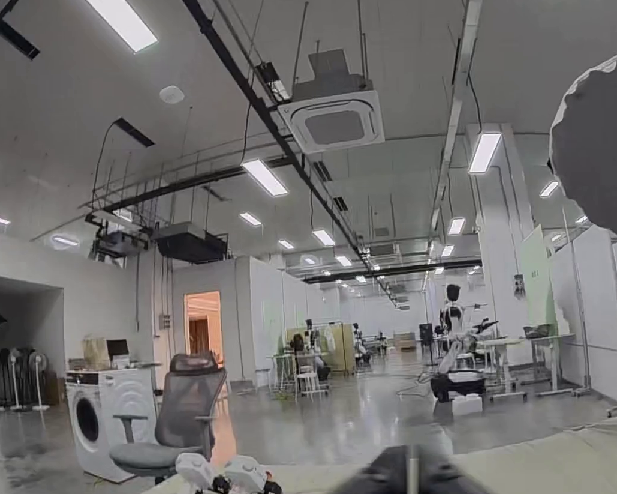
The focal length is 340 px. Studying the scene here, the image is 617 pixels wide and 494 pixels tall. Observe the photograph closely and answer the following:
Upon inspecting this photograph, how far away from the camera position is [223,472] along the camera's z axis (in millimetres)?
1129

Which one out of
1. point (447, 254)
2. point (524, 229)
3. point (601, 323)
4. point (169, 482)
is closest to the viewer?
point (169, 482)

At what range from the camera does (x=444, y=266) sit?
698.2cm

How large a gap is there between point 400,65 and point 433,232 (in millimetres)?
3951

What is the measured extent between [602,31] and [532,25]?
1.115 meters

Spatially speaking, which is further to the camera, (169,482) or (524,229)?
(524,229)

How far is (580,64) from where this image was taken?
3.774 m

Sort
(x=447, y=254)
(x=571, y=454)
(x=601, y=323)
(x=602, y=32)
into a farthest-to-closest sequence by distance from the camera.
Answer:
(x=447, y=254)
(x=602, y=32)
(x=601, y=323)
(x=571, y=454)

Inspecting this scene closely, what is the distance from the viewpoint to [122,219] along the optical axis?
22.862ft

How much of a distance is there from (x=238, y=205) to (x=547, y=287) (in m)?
6.866

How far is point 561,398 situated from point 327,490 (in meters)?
3.290

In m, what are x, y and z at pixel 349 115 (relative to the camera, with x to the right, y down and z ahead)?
(0.380, -1.432, 3.557)

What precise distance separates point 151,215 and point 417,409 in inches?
273.49

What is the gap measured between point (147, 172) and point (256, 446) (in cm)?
672.7

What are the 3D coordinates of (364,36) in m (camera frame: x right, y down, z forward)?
(0.619, -3.188, 4.555)

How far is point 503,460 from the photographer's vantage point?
0.837 metres

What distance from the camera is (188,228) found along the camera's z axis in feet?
22.624

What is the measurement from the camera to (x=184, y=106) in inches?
231.32

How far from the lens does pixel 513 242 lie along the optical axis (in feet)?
18.183

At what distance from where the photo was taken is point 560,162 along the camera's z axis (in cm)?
111.3

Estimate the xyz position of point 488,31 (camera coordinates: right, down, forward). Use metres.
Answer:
(2.278, -3.252, 3.851)

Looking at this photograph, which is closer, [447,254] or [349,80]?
[349,80]

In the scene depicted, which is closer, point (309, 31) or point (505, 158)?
point (309, 31)
